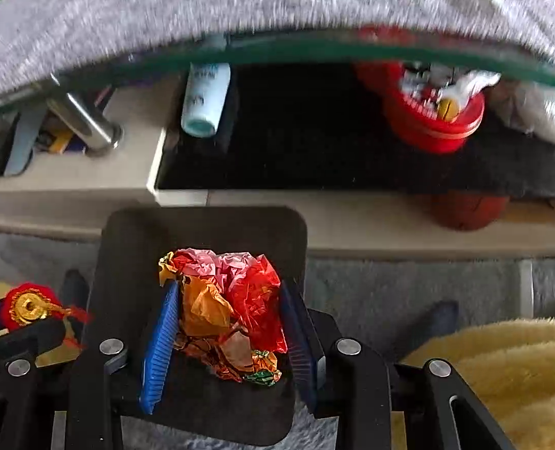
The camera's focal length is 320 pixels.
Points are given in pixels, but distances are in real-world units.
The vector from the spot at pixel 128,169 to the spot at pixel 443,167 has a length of 32.3 centimetres.
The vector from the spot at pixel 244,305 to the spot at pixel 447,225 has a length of 34.6 centimetres.
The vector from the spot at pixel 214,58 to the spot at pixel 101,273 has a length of 22.2 centimetres.
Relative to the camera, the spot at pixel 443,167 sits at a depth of 27.6 centimetres.
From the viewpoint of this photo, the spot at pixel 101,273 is 25.6 centimetres away.
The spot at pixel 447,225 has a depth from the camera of 36.9 centimetres.
